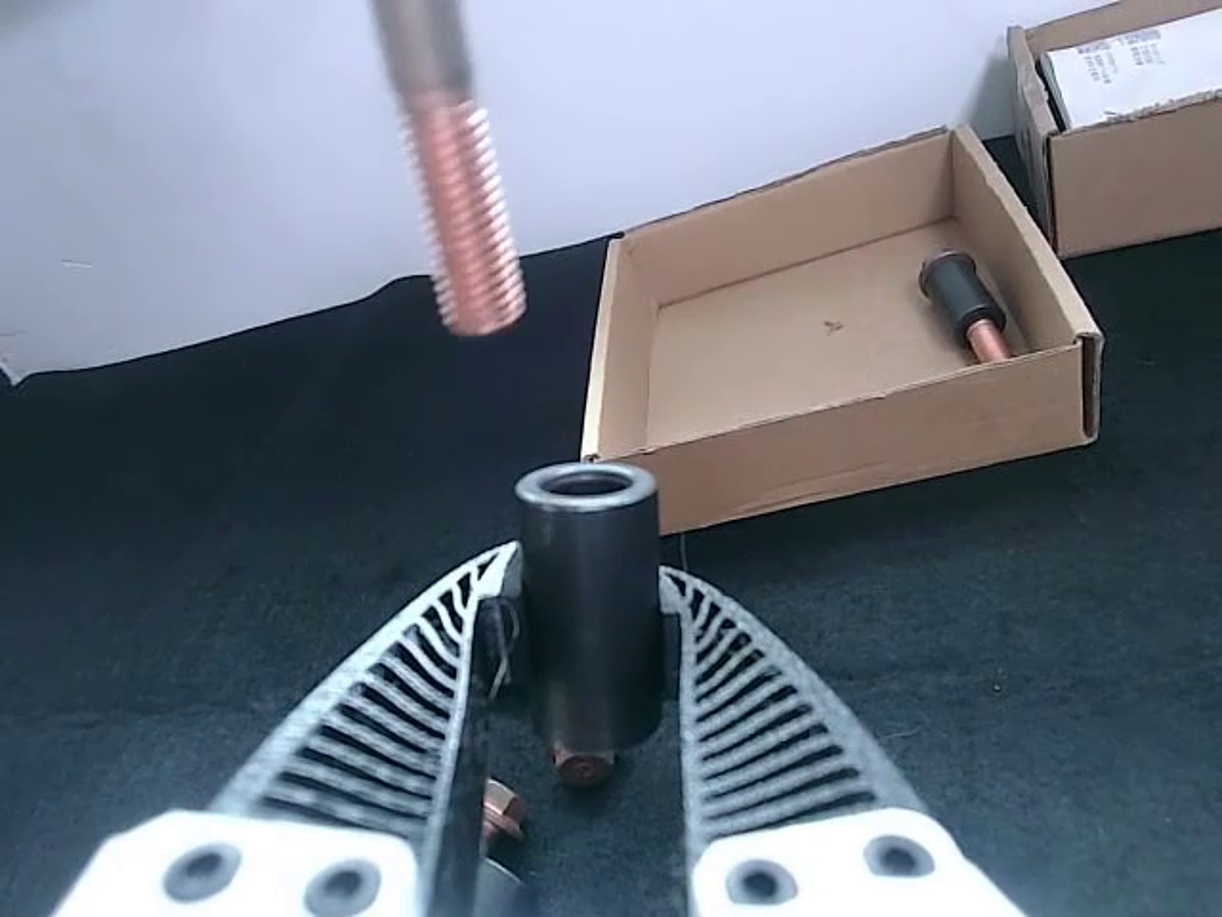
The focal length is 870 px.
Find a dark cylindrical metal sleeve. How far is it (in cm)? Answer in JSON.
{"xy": [587, 593], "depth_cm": 12.1}
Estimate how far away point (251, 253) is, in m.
0.564
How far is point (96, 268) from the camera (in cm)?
60.0
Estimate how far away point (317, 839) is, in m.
0.077
